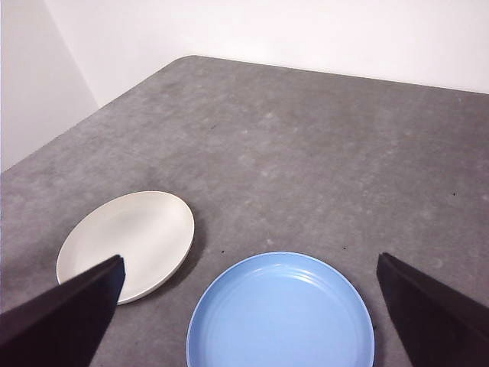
The approach depth from the fingertips to the blue plate near <282, 313> is about 21.5 centimeters.
The approach depth from the fingertips to the white plate near <131, 241> is about 34.9 centimeters.
The lateral and vertical move bringing the gripper in line with the blue plate near <282, 313> is 3.6 centimeters to the right and 21.6 centimeters down.
Relative to my fingers, the white plate near <131, 241> is on my left.
